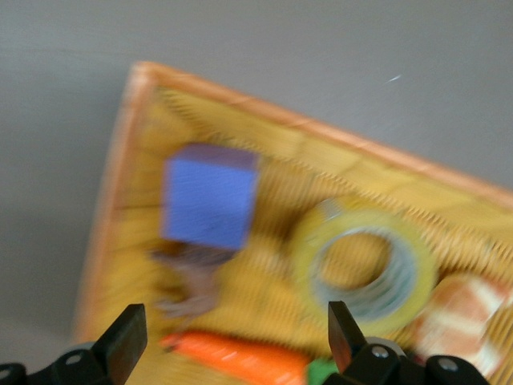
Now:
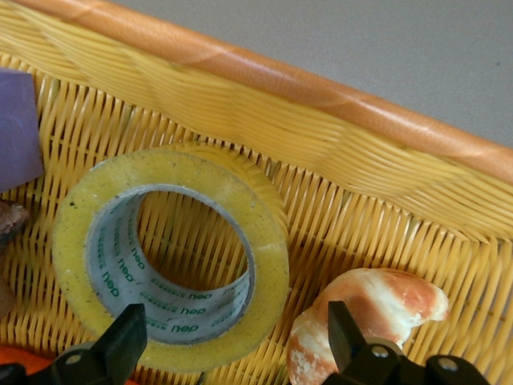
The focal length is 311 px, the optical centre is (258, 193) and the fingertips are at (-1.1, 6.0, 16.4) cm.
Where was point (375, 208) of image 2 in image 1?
[465, 235]
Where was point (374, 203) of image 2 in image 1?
[464, 232]
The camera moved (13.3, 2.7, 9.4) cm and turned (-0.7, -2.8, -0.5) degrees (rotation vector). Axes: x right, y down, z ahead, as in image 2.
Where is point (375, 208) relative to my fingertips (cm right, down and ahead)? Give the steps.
Match in image 1: (465, 235)
Lens distortion: small
Corrected for the turn = (465, 235) rotated by (0.7, 2.8, 0.5) degrees = (487, 234)
Shift in x = 487 − 375 = 112 px
Pixels from centre = 487 − 258 = 229 px
Depth = (focal length × move right − pixels from centre × move ahead) ÷ shift = (311 × 13.3 − 229 × 9.4) ÷ 112 = (4136.3 − 2152.6) ÷ 112 = 1983.7 ÷ 112 = 17.7 cm
Right of the camera = (x − centre x) × depth ÷ focal length = (375 − 258) × 17.7 ÷ 311 = 6.7 cm
Down from the camera = (y − centre y) × depth ÷ focal length = (208 − 193) × 17.7 ÷ 311 = 0.9 cm
Offset = (right, down, depth) − fingertips = (6.7, 0.9, 17.7) − (-1.1, 6.0, 16.4) = (7.8, -5.1, 1.3) cm
Between the fingers? no
